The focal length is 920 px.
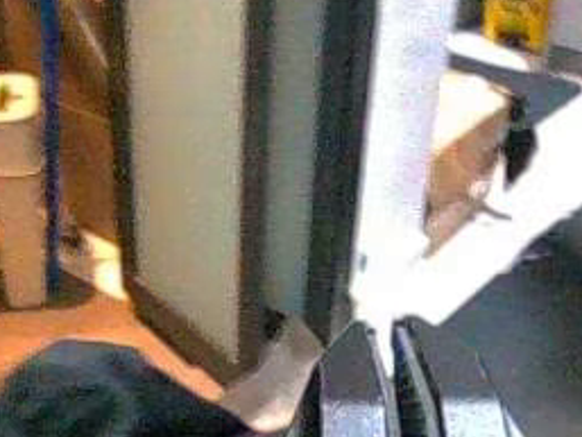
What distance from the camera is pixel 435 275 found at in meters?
1.489

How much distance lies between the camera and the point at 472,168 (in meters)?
1.552

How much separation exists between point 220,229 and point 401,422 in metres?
1.043

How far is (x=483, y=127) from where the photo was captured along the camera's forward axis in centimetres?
152.8

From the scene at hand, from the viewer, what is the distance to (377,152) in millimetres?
1204

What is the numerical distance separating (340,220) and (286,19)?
0.293 meters

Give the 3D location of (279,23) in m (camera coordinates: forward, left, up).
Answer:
(1.011, 0.013, 0.214)

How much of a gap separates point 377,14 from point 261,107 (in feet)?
0.638

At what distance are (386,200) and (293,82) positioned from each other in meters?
0.272

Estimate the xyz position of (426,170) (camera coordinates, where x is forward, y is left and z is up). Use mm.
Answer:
(1345, -199, 69)

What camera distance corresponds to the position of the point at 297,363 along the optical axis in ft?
4.082

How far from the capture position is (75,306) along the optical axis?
1.400 m

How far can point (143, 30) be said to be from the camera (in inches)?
44.32

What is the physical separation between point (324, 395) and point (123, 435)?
0.306 metres

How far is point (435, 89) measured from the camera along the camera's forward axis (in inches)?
50.37

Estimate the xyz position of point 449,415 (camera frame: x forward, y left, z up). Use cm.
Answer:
(8.4, -1.5, -1.8)

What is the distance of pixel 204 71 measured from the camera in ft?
3.457

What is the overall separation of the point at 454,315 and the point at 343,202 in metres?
0.328
